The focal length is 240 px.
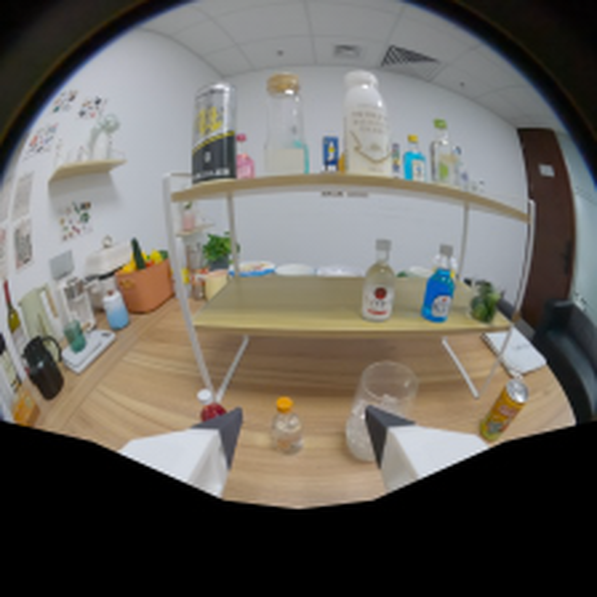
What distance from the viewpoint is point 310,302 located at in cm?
33.6

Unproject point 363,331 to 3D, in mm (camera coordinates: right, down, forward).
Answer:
(76, 37, 263)

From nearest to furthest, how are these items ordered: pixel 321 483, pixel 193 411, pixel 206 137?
pixel 206 137
pixel 321 483
pixel 193 411

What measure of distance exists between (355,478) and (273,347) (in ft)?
1.089

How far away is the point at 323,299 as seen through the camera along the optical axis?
34.4 cm

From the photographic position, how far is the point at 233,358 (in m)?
0.468

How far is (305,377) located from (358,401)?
0.205 m

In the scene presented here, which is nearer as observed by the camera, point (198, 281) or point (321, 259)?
point (198, 281)

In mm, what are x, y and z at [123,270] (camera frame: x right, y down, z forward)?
(-577, -98, 604)

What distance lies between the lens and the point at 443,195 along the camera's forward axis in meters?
0.189

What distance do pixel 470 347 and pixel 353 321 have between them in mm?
396

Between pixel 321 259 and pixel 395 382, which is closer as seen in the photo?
pixel 395 382

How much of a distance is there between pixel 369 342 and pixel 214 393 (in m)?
0.344

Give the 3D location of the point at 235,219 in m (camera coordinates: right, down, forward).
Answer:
(-0.571, -0.732, 1.982)

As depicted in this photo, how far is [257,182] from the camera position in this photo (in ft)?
0.672

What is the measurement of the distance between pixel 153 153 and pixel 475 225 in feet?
8.970

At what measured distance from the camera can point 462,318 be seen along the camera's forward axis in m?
0.270

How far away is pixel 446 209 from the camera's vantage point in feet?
5.668

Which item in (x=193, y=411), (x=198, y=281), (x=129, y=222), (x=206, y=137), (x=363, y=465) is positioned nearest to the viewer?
(x=206, y=137)

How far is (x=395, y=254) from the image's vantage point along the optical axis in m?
1.967

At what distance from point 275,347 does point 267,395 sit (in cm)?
14.4

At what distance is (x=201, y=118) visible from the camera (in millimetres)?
184

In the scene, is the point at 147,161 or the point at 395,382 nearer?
the point at 395,382
